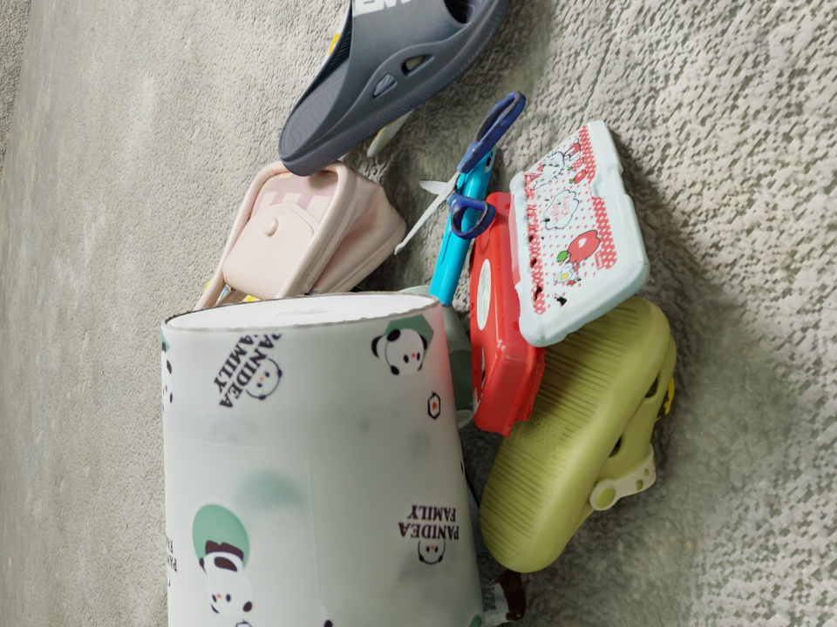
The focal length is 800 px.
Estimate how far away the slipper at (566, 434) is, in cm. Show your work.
Edges: (653, 303), (521, 573)
Real size across the line of sight ≈ 19.4 cm
Apparent size = √((653 - 521)² + (573 - 303)²) = 301 px
Distance = focal length · real size / apparent size = 800 · 19.4 / 301 = 51.6 cm
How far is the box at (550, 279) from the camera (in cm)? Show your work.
Edges: (601, 122), (482, 429)
Real size across the line of sight ≈ 21.7 cm
Apparent size = √((601 - 482)² + (429 - 122)²) = 329 px
Distance = focal length · real size / apparent size = 800 · 21.7 / 329 = 52.8 cm
